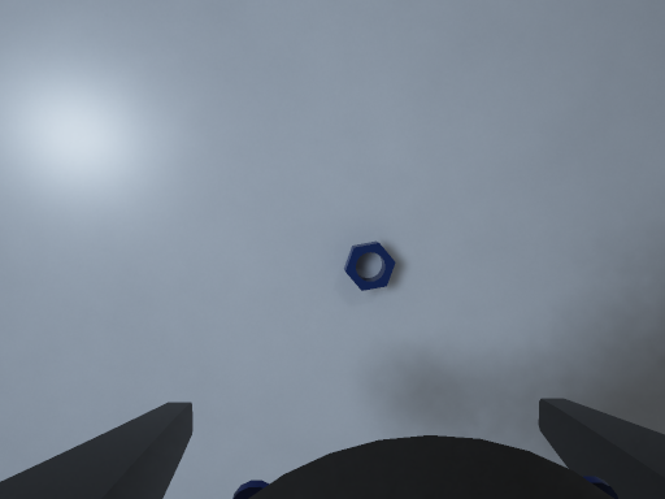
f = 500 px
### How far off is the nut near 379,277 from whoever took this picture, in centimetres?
21.7 cm.

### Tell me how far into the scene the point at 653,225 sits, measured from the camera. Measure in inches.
9.0 in.

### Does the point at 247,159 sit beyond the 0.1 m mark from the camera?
Yep.

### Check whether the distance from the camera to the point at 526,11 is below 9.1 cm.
Nope.

